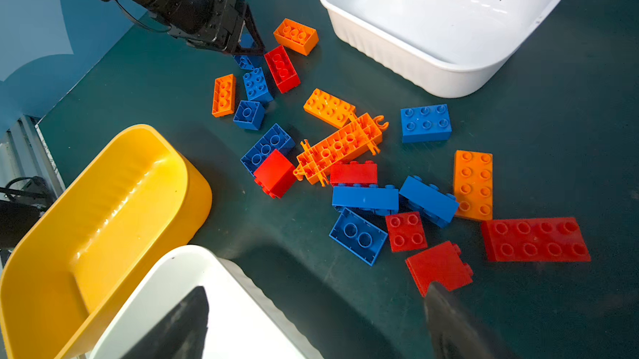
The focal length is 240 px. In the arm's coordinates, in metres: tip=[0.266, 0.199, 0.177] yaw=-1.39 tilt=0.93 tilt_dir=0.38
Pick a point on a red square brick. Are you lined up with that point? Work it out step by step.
Red square brick: pixel (437, 264)
Spot straight below the gripper: (352, 285)
Offset right in the image ≈ 0.075 m
Offset up in the image ≈ 0.015 m
Image right, in the arm's axes = (cos(yaw), sin(yaw)) = (cos(-1.39), sin(-1.39)) = (0.180, -0.984)
Image up, in the arm's axes = (-sin(yaw), cos(yaw)) = (0.984, 0.180)
Move = offset right × image right + offset up × image up = 0.075 × (0.180, -0.984) + 0.015 × (0.984, 0.180) = (0.028, -0.071) m
Goal = tip + move = (0.266, 0.199) + (0.028, -0.071) = (0.294, 0.128) m
Length of the move = √(0.028² + (-0.071)²) = 0.076 m
Lined up (within 0.02 m)? 0.076 ≥ 0.02, so no
